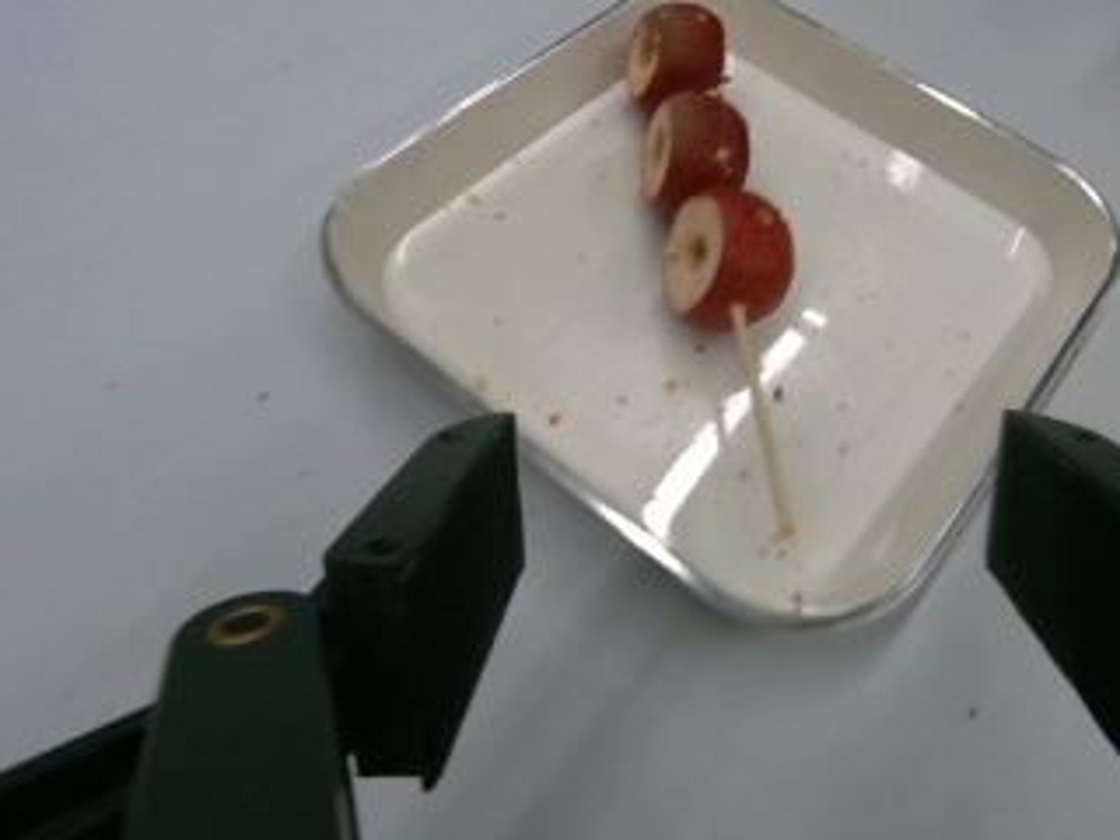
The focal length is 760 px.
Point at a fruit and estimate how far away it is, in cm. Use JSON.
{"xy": [677, 43], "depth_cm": 19.7}
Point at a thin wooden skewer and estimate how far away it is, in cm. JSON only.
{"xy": [740, 309], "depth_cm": 16.4}
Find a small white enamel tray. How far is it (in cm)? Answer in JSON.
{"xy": [491, 232], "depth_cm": 19.0}
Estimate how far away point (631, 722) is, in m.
0.140
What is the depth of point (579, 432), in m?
0.165
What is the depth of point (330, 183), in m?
0.197
